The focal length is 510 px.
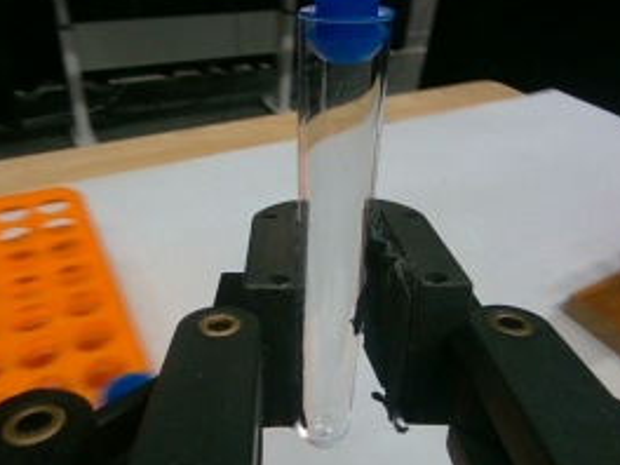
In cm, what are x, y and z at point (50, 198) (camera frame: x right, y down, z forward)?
(-15.7, -2.1, 30.1)

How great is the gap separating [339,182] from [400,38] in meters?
2.848

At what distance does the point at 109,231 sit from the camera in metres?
0.355

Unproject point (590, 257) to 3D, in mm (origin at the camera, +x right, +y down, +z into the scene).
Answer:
(208, 18, 387)

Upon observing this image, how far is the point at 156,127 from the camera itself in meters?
1.855

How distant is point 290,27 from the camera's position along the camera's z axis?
1.786 metres

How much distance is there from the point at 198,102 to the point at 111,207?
5.929 feet

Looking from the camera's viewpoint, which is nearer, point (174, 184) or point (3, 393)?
point (3, 393)

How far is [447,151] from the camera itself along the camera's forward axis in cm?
50.6

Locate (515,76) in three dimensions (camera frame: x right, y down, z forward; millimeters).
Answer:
(545, -416, 1378)

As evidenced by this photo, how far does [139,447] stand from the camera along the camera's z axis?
50 mm

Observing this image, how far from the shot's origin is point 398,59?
8.853ft

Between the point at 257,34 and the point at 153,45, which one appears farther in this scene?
the point at 257,34

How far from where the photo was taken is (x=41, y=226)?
280 millimetres

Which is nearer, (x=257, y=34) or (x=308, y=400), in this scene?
(x=308, y=400)

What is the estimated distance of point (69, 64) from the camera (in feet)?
5.021

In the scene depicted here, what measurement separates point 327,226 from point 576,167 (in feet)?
1.635

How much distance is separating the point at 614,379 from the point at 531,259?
0.343 feet

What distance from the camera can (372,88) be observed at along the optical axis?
0.070 m

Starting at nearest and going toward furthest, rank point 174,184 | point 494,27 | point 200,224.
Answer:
point 200,224, point 174,184, point 494,27

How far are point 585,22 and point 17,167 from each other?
48.14 inches

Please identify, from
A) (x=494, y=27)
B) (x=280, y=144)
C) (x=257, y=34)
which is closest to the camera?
(x=280, y=144)

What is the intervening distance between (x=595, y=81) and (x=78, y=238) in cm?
124.2
